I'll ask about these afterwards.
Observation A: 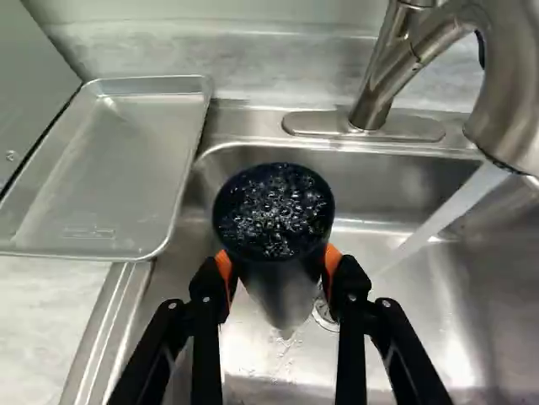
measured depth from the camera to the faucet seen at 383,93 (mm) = 250
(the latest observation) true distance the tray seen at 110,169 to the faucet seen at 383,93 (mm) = 392
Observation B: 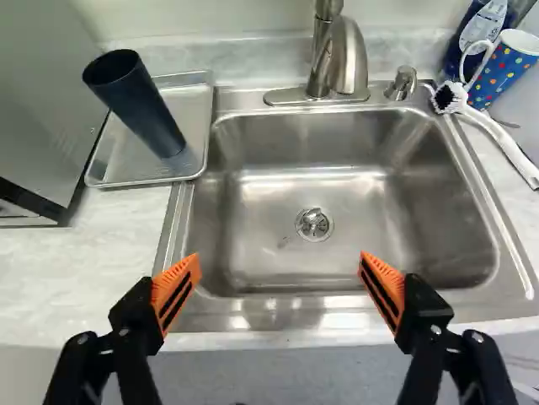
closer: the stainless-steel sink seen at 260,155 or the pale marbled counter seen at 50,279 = pale marbled counter
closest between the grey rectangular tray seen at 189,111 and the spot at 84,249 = spot at 84,249
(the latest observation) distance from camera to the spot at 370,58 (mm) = 490
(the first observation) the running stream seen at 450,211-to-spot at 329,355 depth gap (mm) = 234
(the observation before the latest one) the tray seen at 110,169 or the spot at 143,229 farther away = tray seen at 110,169
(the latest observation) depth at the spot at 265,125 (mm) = 512
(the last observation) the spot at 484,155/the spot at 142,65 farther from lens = spot at 484,155
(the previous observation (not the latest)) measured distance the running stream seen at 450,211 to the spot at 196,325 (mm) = 172
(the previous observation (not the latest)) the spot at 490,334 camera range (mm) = 331
